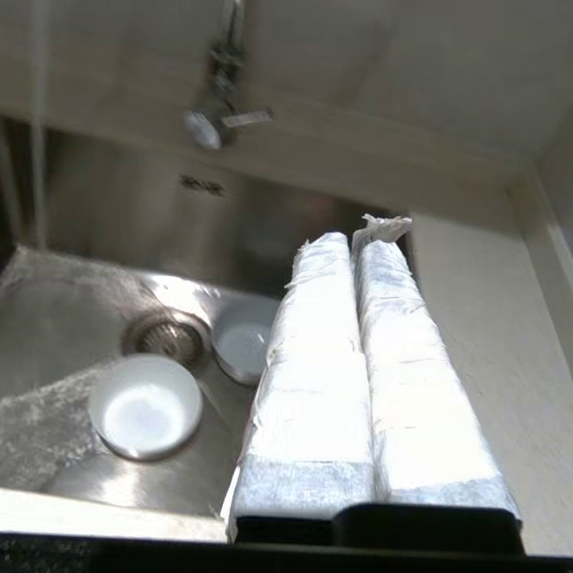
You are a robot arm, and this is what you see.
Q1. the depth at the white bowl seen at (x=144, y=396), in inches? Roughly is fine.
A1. I'd say 25 inches.

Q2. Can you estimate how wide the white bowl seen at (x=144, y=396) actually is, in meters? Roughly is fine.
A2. Approximately 0.12 meters.

